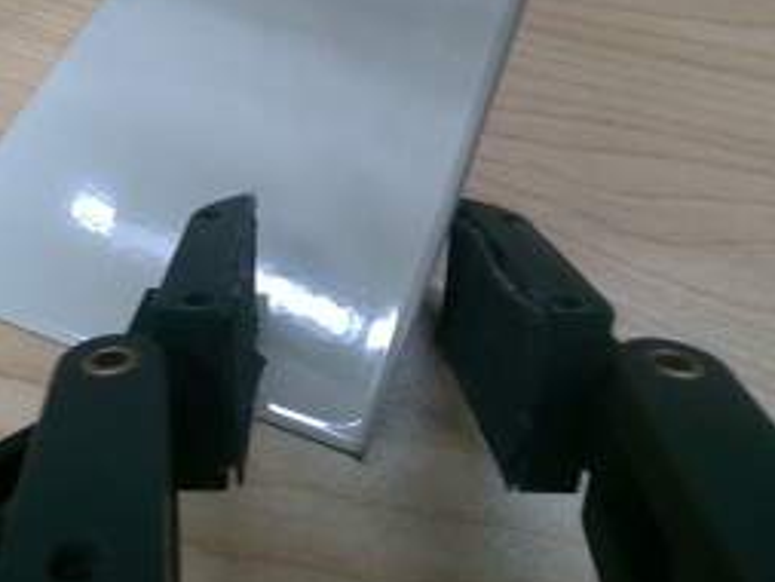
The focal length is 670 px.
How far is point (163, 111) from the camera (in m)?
0.14
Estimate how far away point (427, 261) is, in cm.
11.7
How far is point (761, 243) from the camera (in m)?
0.12
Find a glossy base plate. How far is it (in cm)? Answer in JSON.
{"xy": [274, 71], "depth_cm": 14.1}
